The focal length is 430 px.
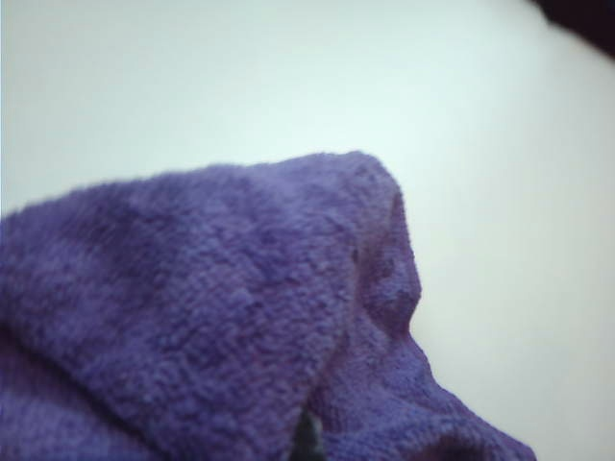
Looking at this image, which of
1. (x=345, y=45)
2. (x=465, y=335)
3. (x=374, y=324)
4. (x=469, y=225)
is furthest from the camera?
(x=345, y=45)

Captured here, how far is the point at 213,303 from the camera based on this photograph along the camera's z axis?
99 mm

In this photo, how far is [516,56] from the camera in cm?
45.3

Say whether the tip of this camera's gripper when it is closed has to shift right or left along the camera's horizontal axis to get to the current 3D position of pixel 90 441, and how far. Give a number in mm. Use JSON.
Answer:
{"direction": "left", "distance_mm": 34}

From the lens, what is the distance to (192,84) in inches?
12.12

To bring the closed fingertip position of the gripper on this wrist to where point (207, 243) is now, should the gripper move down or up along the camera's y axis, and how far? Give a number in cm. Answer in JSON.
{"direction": "up", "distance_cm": 3.5}

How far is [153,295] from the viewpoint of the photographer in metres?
0.102

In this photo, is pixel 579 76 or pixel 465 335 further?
pixel 579 76

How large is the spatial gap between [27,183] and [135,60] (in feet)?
0.405

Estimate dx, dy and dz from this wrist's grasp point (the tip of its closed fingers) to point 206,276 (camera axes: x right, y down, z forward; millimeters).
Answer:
(-17, -27, 8)

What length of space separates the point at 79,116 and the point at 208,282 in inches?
8.62

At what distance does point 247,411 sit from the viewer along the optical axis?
87 millimetres

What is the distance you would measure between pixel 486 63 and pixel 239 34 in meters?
0.240

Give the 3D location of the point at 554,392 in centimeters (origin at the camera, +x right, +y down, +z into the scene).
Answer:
(13.1, 8.8, 24.1)

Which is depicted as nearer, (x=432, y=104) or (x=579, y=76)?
(x=432, y=104)

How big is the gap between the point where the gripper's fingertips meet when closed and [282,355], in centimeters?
1.1

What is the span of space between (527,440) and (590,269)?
140 mm

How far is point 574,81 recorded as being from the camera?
45.5cm

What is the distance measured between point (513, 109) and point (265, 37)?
0.745ft

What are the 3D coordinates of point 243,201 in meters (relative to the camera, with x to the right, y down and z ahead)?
(-0.020, -0.009, 0.123)

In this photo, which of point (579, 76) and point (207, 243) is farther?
point (579, 76)

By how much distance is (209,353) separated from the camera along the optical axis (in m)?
0.093

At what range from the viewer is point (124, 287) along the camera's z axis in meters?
0.104

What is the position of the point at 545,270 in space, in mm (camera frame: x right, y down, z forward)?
(152, 26, 291)

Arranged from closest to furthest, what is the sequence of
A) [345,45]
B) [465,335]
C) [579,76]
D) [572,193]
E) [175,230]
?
[175,230] → [465,335] → [572,193] → [345,45] → [579,76]

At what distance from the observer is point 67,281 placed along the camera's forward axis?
0.103 meters

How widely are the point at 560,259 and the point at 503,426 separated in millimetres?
133
